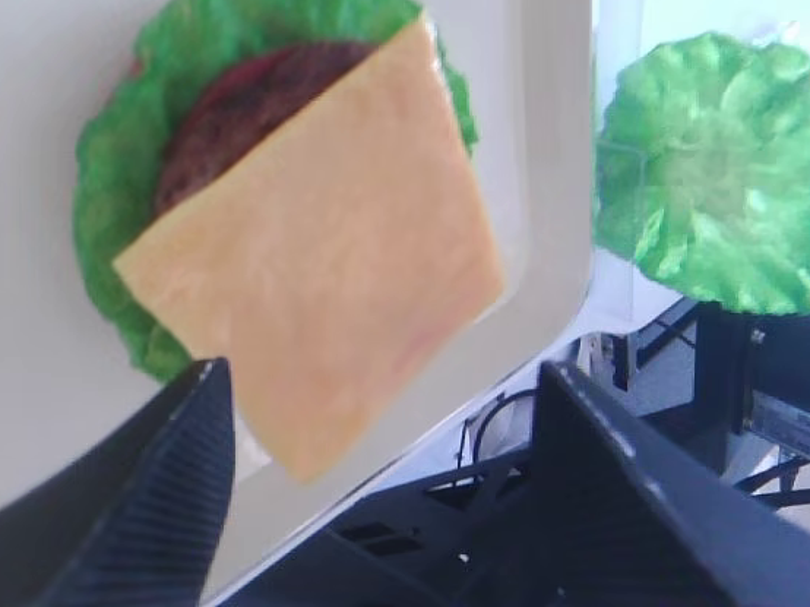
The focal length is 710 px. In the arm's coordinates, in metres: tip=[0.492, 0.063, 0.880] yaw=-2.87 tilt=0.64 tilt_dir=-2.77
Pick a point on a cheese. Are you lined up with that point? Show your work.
Cheese: at (328, 249)
Going straight down, the gripper lands at: (253, 299)
Offset right in the picture ≈ 0.020 m
Offset up in the picture ≈ 0.008 m
Picture right, in the arm's axes = (cos(yaw), sin(yaw)) = (cos(-2.87), sin(-2.87)) = (-0.963, -0.268)
Picture up, in the arm's axes = (-sin(yaw), cos(yaw)) = (0.268, -0.963)
Move = offset right * picture right + offset up * picture up = 0.020 * (-0.963, -0.268) + 0.008 * (0.268, -0.963) = (-0.017, -0.013) m
Goal = tip + move = (0.492, 0.063) + (-0.017, -0.013) = (0.475, 0.050) m
Length of the move = sqrt((-0.017)^2 + (-0.013)^2) = 0.021 m
Lined up (within 0.02 m)? 0.021 >= 0.02, so no
